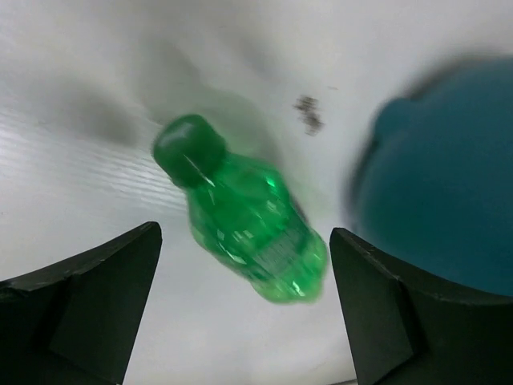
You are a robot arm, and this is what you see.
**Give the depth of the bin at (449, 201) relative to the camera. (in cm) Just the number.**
16.3

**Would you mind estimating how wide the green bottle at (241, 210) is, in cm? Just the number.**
5.5

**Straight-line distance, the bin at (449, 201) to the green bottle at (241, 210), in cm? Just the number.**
10.9

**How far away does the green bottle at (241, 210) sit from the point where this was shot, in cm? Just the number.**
15.2

